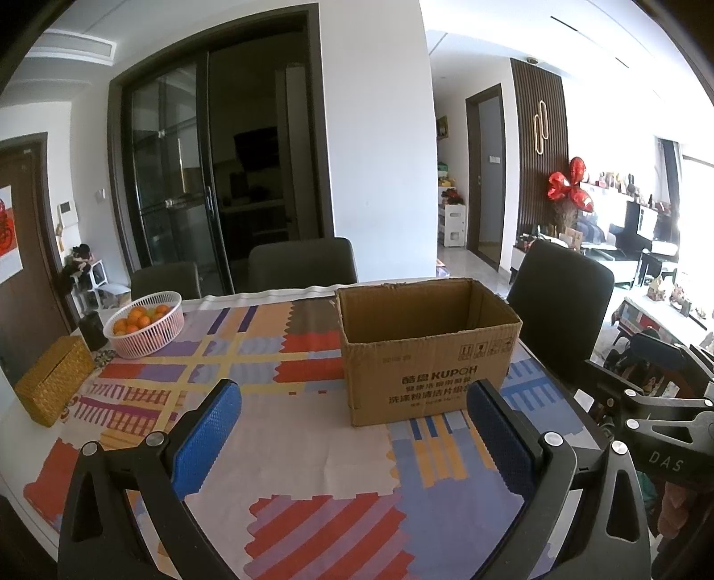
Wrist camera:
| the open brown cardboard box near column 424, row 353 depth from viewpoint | 30.2 cm. |
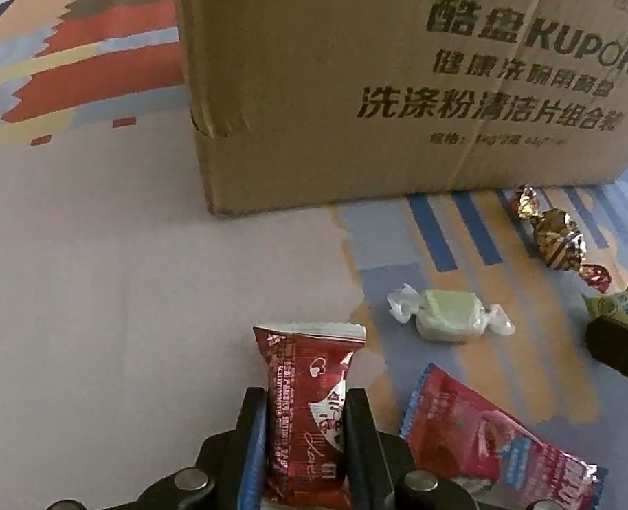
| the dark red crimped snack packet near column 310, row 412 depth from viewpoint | 10.3 cm. |
